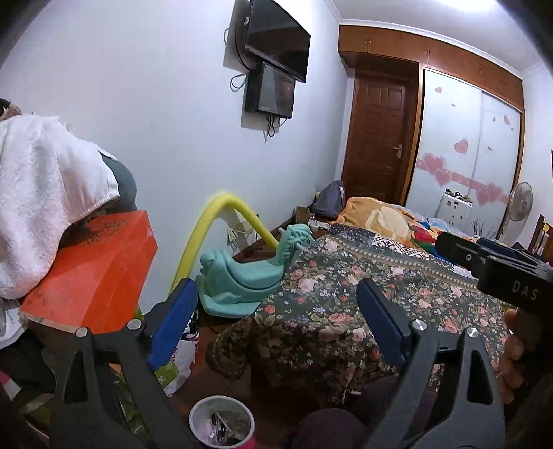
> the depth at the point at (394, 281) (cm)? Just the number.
58.7
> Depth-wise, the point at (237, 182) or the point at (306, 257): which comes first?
point at (306, 257)
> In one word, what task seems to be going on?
Tidying
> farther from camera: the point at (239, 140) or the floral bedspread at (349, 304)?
point at (239, 140)
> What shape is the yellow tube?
The yellow tube is bent into an arch.
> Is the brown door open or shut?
The brown door is shut.
